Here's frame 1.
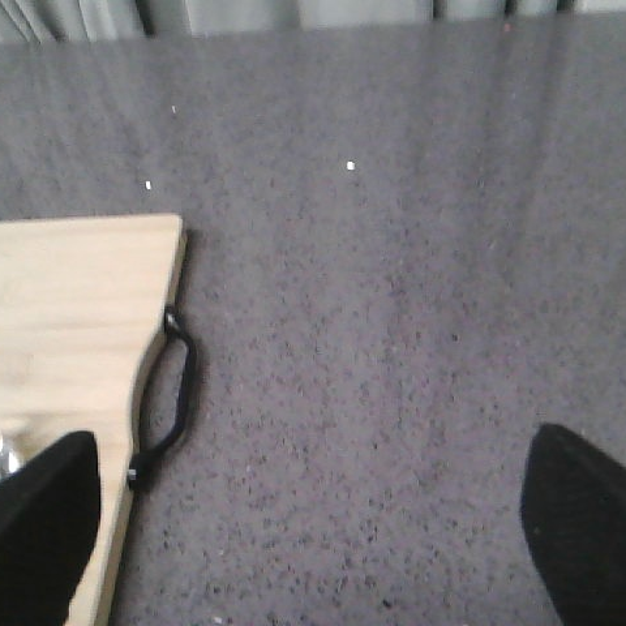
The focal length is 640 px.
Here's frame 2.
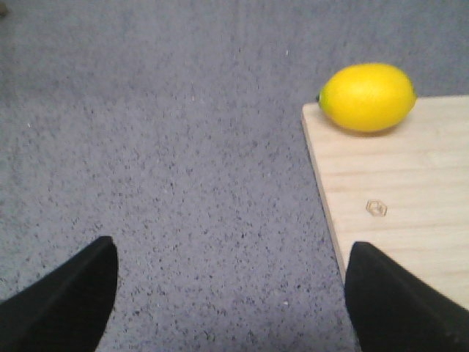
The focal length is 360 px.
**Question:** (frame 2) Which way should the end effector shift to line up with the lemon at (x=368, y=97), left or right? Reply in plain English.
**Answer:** Compared with the jaws, the lemon at (x=368, y=97) is off to the right.

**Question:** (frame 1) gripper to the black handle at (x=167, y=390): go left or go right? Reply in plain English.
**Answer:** With the gripper as reference, the black handle at (x=167, y=390) sits to the left.

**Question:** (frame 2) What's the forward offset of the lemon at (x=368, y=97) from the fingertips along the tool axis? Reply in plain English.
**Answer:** Depth-wise, along the approach, the lemon at (x=368, y=97) lies in front of the fingers by 223 millimeters.

